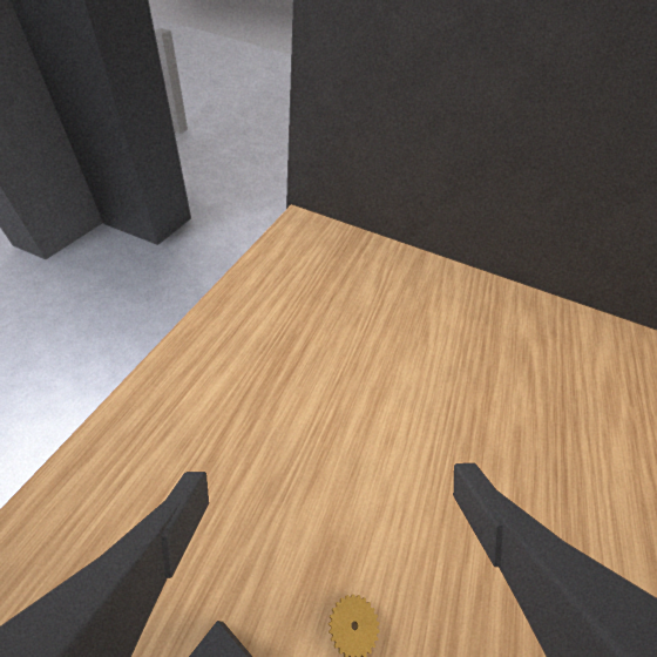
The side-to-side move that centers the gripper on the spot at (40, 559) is 275mm to the left.
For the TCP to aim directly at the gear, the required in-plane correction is 15mm to the right and 240mm down.
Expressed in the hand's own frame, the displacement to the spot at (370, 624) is 39mm to the right, 240mm down and 156mm forward.
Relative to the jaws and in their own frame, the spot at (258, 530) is 73mm to the left, 187mm down and 213mm forward.
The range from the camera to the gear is 329mm.
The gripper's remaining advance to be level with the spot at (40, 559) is 178mm.
